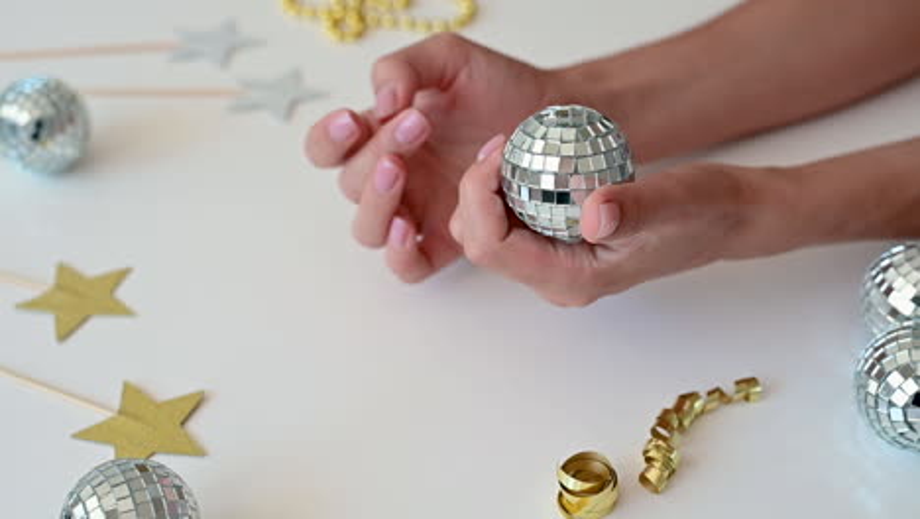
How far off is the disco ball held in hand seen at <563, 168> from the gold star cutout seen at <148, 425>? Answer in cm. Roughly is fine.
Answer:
I get 20 cm.
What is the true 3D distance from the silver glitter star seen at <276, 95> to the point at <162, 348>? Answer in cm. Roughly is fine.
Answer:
Roughly 21 cm.
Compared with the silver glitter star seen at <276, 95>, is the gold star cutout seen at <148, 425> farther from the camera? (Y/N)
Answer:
N
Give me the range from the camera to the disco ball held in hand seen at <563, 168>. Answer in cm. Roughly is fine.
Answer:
Maybe 65 cm.
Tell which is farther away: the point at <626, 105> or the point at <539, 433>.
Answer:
the point at <626, 105>
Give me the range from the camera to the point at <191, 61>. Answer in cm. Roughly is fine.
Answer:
95 cm, roughly.
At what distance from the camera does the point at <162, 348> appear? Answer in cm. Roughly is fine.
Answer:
74 cm, roughly.
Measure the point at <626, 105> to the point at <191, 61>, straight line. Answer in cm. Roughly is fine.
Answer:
I'd say 26 cm.
